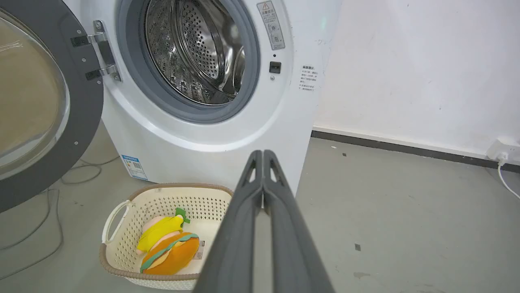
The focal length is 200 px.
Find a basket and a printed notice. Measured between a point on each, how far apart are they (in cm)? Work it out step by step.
Basket: pixel (203, 200), depth: about 58.8 cm
Printed notice: pixel (309, 73), depth: about 37.2 cm
Difference in the image plane: about 39.4 cm
Depth difference = 58.8 - 37.2 = 21.6 cm
Total distance = sqrt(difference in the image plane^2 + depth difference^2) = sqrt(39.4^2 + 21.6^2) = 44.9 cm
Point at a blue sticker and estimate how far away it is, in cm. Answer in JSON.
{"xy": [132, 163], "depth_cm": 68.0}
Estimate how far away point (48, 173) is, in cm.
41.3
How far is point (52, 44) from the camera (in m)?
0.356
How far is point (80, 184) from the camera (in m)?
0.742
